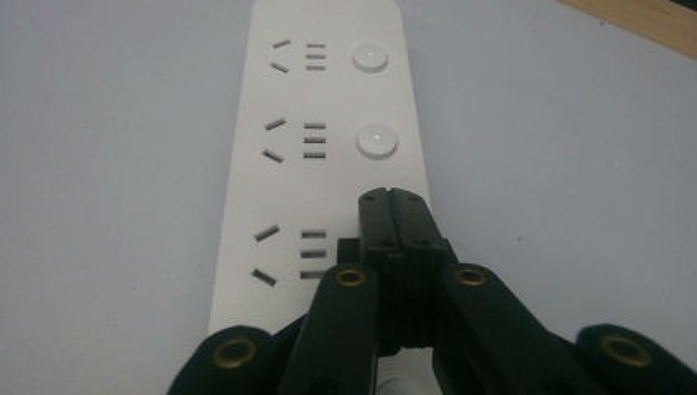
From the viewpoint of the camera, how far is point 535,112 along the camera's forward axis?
18.6 cm

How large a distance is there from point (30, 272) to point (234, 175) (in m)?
0.09

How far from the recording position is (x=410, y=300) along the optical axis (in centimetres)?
7.5

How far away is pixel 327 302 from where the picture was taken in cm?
6.4

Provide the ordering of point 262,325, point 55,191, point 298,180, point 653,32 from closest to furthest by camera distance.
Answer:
point 262,325, point 298,180, point 55,191, point 653,32

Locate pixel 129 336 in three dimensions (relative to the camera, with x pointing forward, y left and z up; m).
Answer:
(0.122, 0.075, -0.048)

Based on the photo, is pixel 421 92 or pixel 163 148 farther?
pixel 421 92

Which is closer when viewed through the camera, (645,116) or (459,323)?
(459,323)

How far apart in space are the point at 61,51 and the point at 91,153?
69 mm

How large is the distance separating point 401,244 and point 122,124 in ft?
0.49

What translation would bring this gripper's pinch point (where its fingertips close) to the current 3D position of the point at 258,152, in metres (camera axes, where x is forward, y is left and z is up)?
(0.011, 0.039, 0.022)

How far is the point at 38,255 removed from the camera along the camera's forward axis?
5.21 inches

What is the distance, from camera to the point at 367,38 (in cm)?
15.4

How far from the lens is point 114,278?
0.13m

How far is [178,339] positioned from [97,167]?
83 millimetres

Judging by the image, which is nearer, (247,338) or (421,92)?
(247,338)

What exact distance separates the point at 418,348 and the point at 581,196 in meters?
0.13

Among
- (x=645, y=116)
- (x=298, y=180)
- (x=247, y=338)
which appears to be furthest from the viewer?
(x=645, y=116)

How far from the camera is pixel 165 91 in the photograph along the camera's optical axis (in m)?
0.17

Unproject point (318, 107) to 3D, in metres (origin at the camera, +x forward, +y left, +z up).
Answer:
(0.135, 0.011, 0.034)

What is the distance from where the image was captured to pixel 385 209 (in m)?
0.09

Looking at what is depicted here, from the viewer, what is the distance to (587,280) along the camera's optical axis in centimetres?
14.5

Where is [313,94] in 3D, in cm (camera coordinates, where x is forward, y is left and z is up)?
(13.7, 1.3, 3.9)

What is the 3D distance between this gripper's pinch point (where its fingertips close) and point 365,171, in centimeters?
1.9

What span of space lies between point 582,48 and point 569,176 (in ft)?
0.32

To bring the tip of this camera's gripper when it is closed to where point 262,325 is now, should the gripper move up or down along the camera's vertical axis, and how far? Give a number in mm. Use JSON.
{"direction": "down", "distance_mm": 26}

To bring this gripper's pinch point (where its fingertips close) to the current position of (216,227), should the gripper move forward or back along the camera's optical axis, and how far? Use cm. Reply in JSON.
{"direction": "forward", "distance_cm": 3.1}
